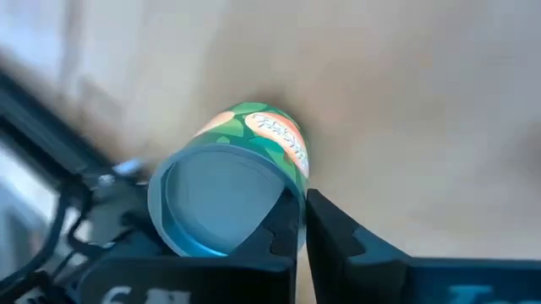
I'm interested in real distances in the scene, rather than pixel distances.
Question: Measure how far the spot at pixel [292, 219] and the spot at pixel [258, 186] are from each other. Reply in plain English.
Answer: Approximately 1.3 inches.

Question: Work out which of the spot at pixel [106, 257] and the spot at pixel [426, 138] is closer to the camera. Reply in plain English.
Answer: The spot at pixel [426, 138] is the nearer one.

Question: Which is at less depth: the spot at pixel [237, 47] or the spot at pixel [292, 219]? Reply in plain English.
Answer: The spot at pixel [292, 219], by the look of it.

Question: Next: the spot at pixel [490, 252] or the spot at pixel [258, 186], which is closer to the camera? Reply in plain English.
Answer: Looks like the spot at pixel [258, 186].

